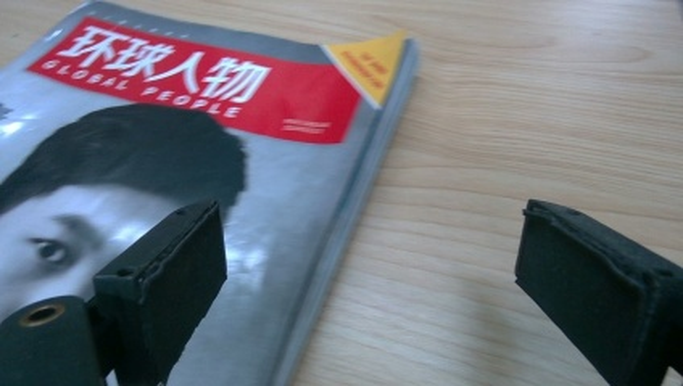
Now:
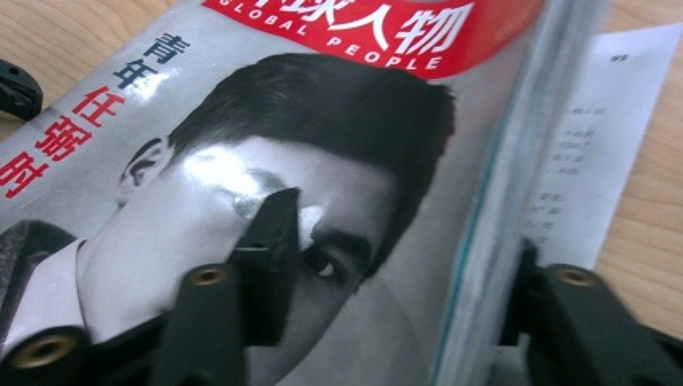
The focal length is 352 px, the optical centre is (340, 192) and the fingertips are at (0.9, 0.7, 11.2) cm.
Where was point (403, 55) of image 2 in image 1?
[207, 98]
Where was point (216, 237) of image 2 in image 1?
[17, 283]
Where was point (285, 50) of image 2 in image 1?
[106, 105]
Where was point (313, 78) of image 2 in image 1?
[126, 126]
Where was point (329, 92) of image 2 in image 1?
[139, 137]
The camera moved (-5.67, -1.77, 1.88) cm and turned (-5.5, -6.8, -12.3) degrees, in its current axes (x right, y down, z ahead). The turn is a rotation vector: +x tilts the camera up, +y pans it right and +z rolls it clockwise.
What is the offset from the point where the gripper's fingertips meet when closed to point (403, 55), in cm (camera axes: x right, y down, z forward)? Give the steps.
Same point in image 1: (207, 98)
Lens distortion: small
With the camera's turn undone = (207, 98) rotated by (5.5, 6.8, 12.3) degrees = (275, 43)
Disparity in x = 275 - 403 = -128 px
Pixels from centre = 275 - 340 = -65 px
Depth = (focal length * move right - pixels from centre * move ahead) / disparity = (352 * (-5.67) - (-65) * 1.88) / (-128) = (-1995.84 - (-122.2)) / (-128) = -1873.64 / (-128) = 14.6 cm
Right of the camera = (x - centre x) * depth / focal length = (403 - 340) * 14.6 / 352 = 2.6 cm
Down from the camera = (y - centre y) * depth / focal length = (55 - 192) * 14.6 / 352 = -5.7 cm
From the fingertips = (right, down, depth) - fingertips = (2.6, -5.7, 14.6) - (0.9, 0.7, 11.2) = (1.7, -6.4, 3.4) cm
If I closed now, would that point be between the fingertips? no
